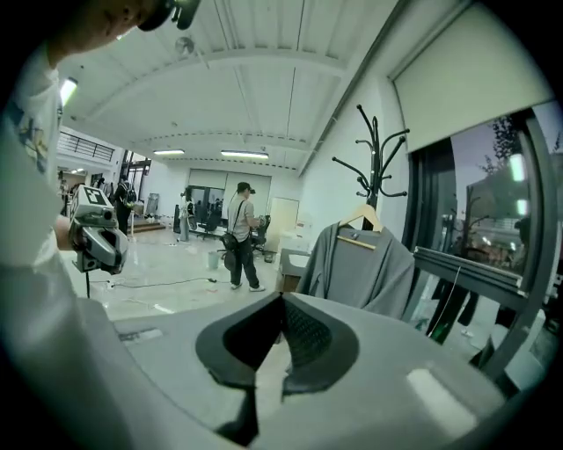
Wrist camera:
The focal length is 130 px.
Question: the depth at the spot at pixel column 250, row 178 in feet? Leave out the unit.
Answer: 14.7

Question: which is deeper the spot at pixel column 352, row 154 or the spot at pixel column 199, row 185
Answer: spot at pixel column 199, row 185

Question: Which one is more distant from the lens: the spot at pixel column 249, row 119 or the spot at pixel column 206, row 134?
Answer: spot at pixel column 206, row 134

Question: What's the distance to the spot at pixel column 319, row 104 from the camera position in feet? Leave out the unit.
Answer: 5.1

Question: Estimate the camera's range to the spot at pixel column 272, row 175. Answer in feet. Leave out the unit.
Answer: 14.6

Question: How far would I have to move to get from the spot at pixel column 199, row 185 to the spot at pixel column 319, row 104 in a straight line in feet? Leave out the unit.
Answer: 15.2

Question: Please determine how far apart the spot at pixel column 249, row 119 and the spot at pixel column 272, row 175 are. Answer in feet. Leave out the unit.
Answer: 7.6

